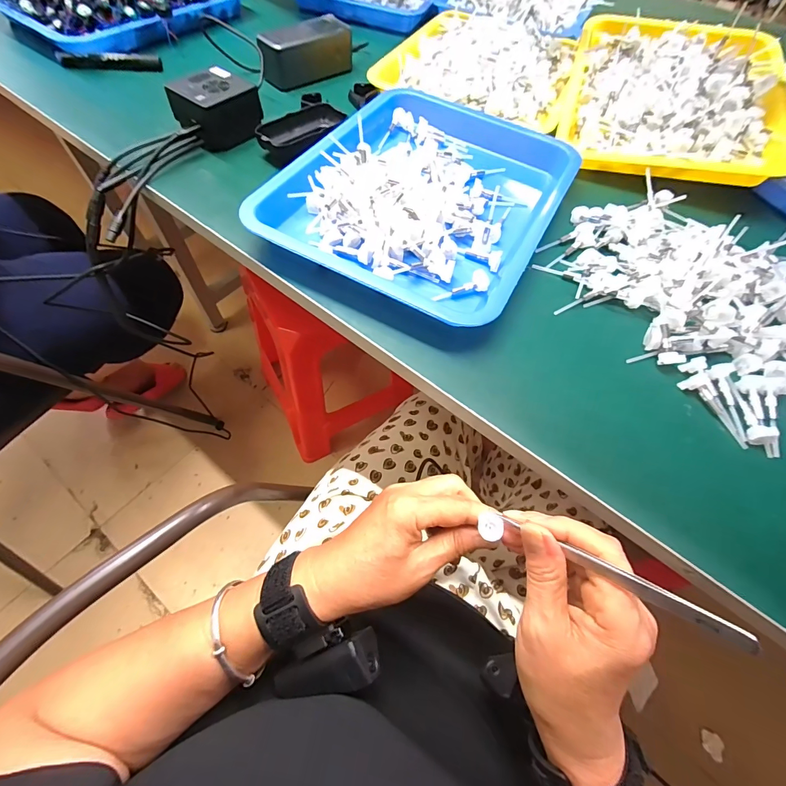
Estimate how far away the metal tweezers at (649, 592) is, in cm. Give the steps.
Opposite edges: (563, 549), (760, 648)
Actual size parallel to the image plane ≈ 11.8 cm
Size in the image = √((760 - 563)² + (648 - 549)²) = 220 px
Focal length ≈ 370 px
Distance = focal length · actual size / size in the image = 370 · 11.8 / 220 = 19.8 cm
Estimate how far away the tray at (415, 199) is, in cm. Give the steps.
Opposite edges: (250, 194), (503, 312)
Actual size parallel to the image plane ≈ 30.2 cm
Size in the image = √((503 - 250)² + (312 - 194)²) = 279 px
Distance = focal length · actual size / size in the image = 370 · 30.2 / 279 = 40.1 cm
